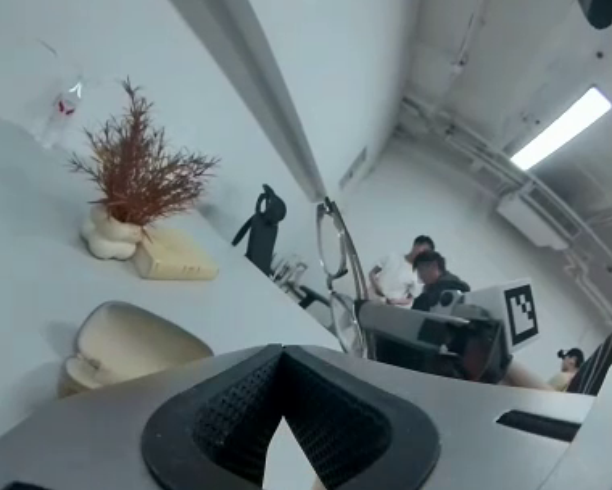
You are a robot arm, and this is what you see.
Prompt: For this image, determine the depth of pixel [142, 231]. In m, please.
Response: 0.38

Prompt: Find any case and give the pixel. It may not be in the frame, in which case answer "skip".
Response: [129, 345]

